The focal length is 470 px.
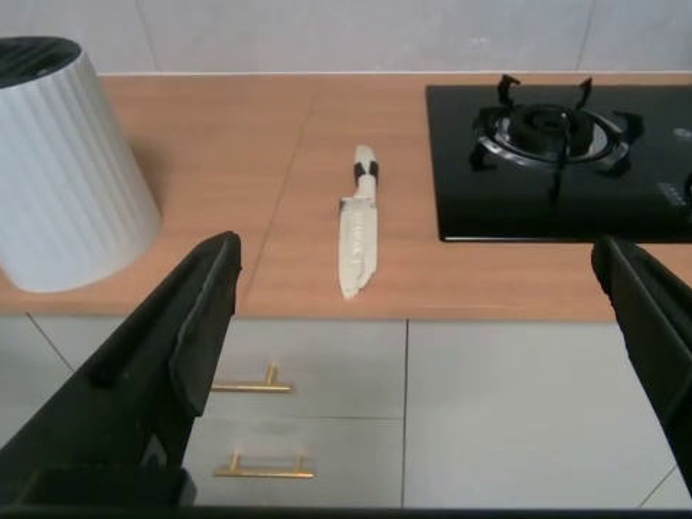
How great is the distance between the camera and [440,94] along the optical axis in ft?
2.502

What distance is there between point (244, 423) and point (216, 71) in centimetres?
66.4

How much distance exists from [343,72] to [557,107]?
0.417 metres

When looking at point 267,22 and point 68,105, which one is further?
point 267,22

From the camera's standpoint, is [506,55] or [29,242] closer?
[29,242]

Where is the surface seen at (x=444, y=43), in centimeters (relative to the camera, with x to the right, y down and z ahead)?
(18.4, -40.2, 85.5)

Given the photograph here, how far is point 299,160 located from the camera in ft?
2.116

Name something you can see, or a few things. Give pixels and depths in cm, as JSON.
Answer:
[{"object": "knife", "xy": [358, 237], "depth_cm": 50.2}]

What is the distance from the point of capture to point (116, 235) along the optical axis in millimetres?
491

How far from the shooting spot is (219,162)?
25.79 inches

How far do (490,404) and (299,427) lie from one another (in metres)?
0.284

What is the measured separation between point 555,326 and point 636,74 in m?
0.648

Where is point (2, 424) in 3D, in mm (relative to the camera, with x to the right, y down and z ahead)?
(-535, 258, 770)

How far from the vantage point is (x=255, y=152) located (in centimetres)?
67.0

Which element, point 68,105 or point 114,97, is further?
point 114,97

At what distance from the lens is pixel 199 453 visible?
0.782 m

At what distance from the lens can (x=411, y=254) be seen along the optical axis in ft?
1.631

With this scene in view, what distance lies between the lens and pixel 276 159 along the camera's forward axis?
652 millimetres
